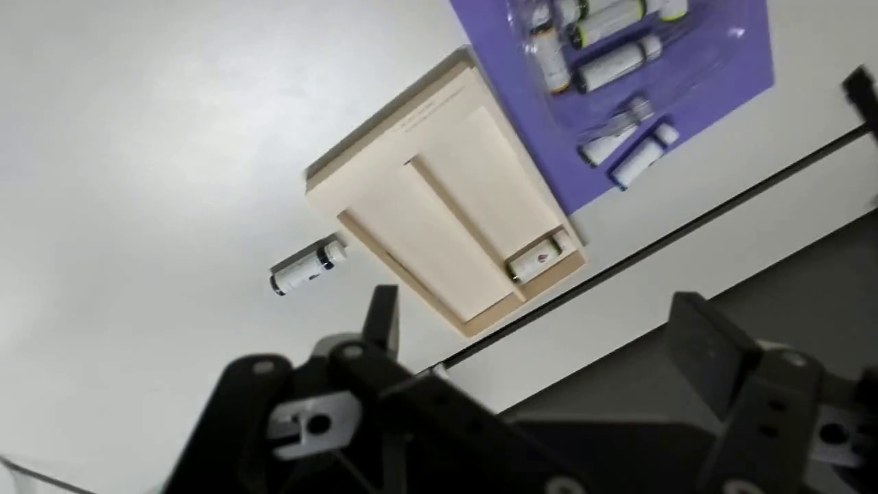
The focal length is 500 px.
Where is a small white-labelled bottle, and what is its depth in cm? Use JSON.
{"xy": [321, 259], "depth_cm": 49.8}
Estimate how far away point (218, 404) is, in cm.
9.6
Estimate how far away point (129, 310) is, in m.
0.494
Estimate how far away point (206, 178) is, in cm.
43.7
